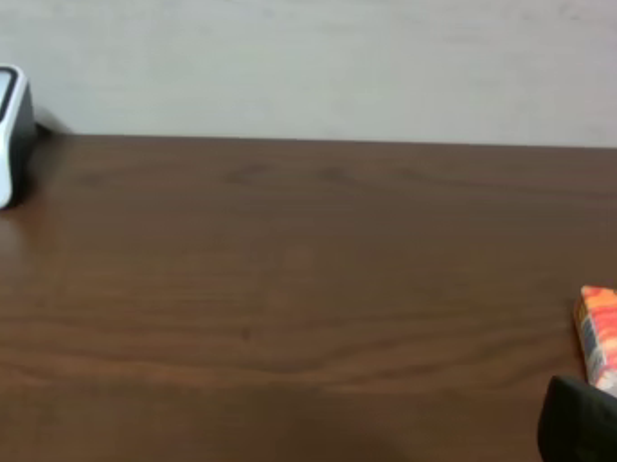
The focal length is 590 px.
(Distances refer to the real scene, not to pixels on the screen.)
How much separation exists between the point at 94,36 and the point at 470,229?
386 mm

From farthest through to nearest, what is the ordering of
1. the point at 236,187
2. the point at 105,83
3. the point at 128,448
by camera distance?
the point at 105,83 → the point at 236,187 → the point at 128,448

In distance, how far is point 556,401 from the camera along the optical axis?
0.316ft

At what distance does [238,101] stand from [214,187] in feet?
0.392

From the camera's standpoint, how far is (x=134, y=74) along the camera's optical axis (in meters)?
0.562

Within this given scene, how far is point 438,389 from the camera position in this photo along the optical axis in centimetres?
33.7

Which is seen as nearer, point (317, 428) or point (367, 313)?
point (317, 428)

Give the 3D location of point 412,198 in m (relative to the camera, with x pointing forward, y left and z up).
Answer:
(0.532, -0.090, 0.029)

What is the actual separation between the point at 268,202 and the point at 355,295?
0.453 ft

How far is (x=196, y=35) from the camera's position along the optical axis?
21.64 inches

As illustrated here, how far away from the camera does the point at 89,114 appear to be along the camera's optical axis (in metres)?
0.579

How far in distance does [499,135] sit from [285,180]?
253mm

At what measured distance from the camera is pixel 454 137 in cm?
64.2

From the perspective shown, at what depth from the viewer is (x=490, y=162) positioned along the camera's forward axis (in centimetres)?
61.2

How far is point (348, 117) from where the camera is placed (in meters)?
0.615

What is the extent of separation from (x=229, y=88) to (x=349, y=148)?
0.139 metres

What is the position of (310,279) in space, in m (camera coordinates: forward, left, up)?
(0.414, 0.000, -0.034)

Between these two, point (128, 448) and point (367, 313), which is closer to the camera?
point (128, 448)

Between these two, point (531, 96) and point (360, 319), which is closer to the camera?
point (360, 319)

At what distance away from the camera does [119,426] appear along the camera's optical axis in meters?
0.289

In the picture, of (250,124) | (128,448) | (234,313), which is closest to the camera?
(128,448)

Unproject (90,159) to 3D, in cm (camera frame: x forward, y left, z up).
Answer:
(54.3, 21.1, 7.0)

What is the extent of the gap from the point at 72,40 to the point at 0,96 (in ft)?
0.376
